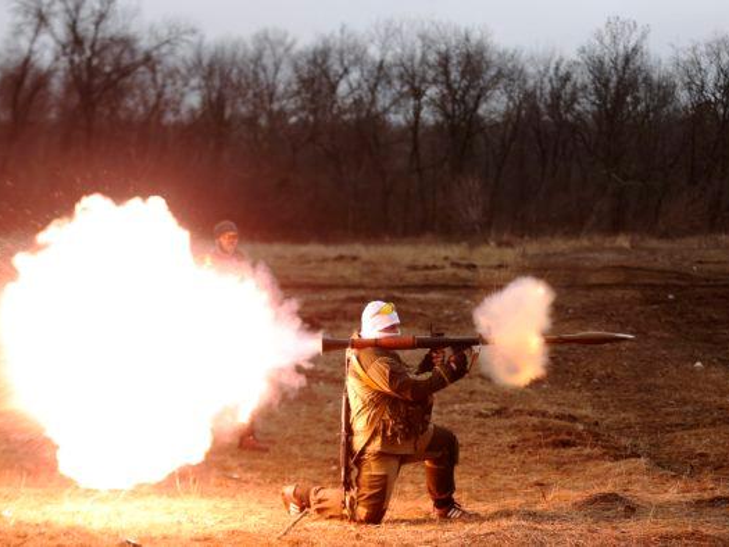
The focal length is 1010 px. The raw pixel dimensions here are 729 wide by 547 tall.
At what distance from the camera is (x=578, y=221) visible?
5426 centimetres

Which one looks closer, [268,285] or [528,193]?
[268,285]

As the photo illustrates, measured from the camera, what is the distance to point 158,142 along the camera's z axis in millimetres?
57319

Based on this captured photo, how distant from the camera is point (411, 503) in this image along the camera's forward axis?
9.27m

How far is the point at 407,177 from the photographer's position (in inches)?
2366

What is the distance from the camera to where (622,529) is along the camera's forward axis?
7278mm

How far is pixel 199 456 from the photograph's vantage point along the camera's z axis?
33.4 feet

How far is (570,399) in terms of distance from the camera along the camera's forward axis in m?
15.2

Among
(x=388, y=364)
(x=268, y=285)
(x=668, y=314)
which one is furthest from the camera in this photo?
(x=668, y=314)

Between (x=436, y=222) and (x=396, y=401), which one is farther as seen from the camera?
(x=436, y=222)

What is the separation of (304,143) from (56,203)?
20.5 m

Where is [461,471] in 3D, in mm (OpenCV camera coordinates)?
(1080, 2198, 11193)

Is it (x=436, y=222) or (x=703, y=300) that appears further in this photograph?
(x=436, y=222)

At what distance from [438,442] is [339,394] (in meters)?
7.19

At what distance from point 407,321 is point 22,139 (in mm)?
39612

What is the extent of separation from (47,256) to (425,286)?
15.6 m

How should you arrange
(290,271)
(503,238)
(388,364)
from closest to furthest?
(388,364) → (290,271) → (503,238)

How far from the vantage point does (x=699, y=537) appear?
699 cm

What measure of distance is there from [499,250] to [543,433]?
850 inches

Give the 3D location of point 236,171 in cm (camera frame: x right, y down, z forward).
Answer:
(-689, -551, 5475)

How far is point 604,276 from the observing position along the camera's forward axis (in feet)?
85.7

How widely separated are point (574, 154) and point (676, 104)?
7.11 metres

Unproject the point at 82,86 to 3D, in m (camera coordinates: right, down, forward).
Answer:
(-15.23, -10.09, 55.05)
